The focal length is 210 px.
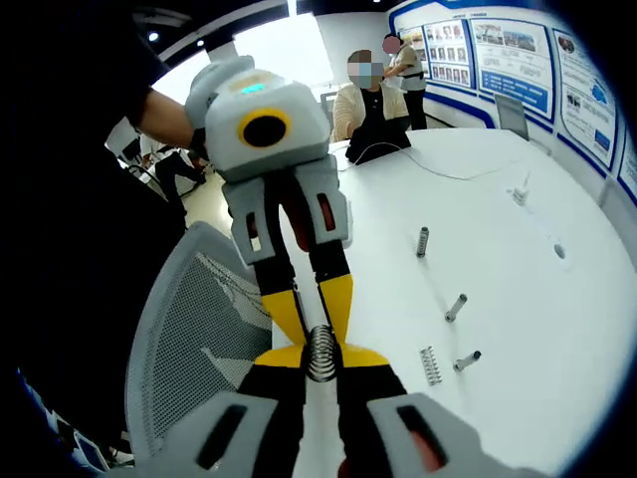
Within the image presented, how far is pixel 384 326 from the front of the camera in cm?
25.9

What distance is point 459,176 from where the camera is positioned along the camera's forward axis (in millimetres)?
438

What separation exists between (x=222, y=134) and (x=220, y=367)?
0.970 ft

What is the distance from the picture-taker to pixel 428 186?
435 millimetres

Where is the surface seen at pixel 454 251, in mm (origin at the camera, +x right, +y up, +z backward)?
(224, -8, -305)

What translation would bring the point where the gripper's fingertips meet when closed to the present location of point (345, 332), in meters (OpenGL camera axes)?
(0.010, 0.009, 0.004)

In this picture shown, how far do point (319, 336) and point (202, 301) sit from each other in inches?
8.63

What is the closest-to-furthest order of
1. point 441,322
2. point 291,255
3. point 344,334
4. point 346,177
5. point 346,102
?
point 344,334 < point 441,322 < point 291,255 < point 346,177 < point 346,102

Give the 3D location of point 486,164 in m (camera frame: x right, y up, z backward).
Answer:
(0.495, 0.248, -0.454)

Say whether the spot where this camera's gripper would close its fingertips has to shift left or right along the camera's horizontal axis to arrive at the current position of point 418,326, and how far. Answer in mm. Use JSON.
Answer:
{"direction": "right", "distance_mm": 124}

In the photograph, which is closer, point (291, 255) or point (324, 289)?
point (324, 289)

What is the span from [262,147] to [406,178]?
458 mm

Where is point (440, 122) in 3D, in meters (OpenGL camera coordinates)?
(1.967, 2.068, -2.641)

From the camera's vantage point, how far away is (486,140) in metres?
0.564

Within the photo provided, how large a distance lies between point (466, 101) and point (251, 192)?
128.07 inches

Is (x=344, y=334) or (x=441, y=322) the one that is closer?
(x=344, y=334)

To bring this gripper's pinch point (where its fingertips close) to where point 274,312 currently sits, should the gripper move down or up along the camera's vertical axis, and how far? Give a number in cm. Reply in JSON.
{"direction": "up", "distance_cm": 2.2}

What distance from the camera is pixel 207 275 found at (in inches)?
11.00

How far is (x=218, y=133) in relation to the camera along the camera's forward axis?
0.086 metres

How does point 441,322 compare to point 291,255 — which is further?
point 291,255

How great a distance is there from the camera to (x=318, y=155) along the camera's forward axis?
0.128m

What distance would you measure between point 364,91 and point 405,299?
112.2 centimetres

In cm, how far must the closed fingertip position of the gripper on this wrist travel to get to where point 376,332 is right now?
15.5

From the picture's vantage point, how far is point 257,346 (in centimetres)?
31.2

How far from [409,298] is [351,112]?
40.51 inches

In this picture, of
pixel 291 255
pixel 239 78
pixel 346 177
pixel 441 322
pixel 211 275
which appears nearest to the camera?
pixel 239 78

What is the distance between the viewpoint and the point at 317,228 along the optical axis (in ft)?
0.422
